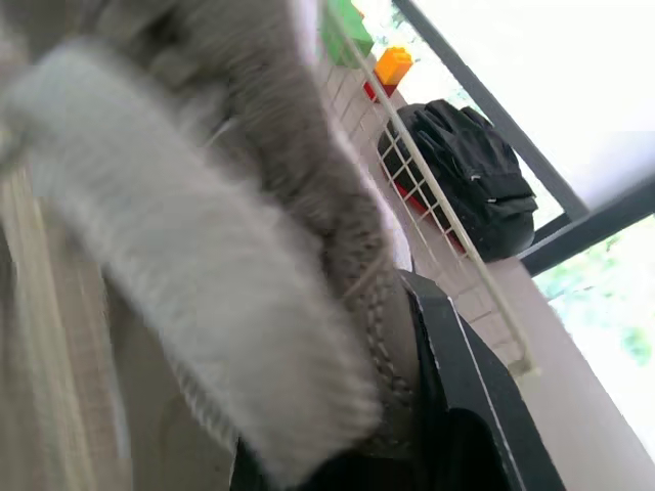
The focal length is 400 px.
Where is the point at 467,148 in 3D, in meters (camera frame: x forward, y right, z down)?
(0.535, 0.187, -0.131)

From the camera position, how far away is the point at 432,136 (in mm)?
529

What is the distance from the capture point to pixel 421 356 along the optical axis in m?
0.070

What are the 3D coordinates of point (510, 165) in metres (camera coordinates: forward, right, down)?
(0.565, 0.258, -0.115)

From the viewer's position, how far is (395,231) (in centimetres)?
7.4

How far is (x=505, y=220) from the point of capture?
505 millimetres

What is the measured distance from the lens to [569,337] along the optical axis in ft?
1.840

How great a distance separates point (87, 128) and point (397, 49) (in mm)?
488

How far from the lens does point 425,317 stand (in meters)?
0.072

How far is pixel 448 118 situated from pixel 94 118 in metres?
0.546

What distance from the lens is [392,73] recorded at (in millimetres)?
487

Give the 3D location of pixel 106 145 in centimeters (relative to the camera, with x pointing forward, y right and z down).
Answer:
(8.1, -4.5, -2.1)

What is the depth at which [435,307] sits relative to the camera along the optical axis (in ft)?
0.246

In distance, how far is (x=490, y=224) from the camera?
1.645 feet

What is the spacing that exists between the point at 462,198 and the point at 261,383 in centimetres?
48.6
